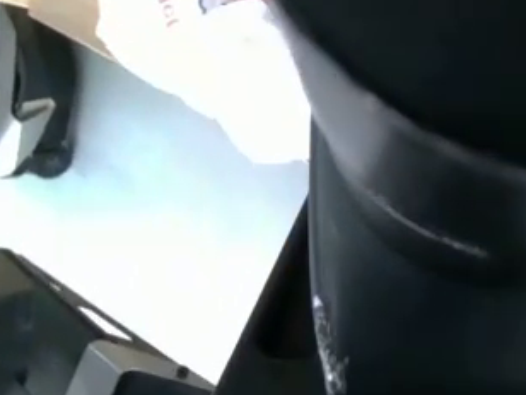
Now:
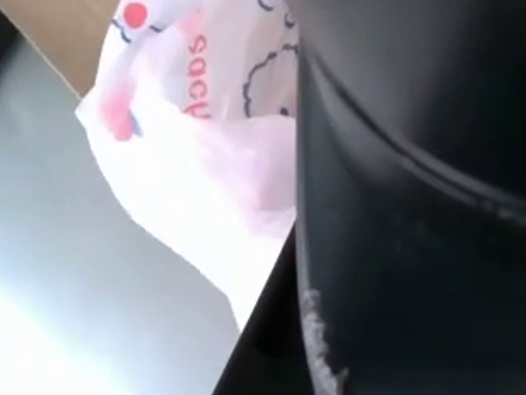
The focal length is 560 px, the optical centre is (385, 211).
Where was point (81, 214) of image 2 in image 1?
[153, 191]
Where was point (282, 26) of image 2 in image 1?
out of view
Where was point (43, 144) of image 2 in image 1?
[103, 145]
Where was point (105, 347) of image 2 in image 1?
[208, 289]
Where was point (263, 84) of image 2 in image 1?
out of view
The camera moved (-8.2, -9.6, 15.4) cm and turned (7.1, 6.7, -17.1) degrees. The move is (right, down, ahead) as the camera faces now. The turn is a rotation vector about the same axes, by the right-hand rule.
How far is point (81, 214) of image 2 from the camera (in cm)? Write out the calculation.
Same point in image 1: (153, 191)
Lens distortion: small
Without the rotation = (153, 191) rotated by (-7.1, -6.7, 17.1) degrees = (81, 179)
Parallax in y = 179 - 214 = -35 px
Pixels from centre = 179 - 211 = -32 px
Depth = (focal length * move down - pixels from centre * move ahead) / parallax = (560 * (-9.6) - (-32) * 15.4) / (-35) = (-5376 - (-492.8)) / (-35) = -4883.2 / (-35) = 139.5 cm
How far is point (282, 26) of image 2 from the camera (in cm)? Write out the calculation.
Same point in image 1: out of view, so can't triangulate
Depth ~ 32.2 cm
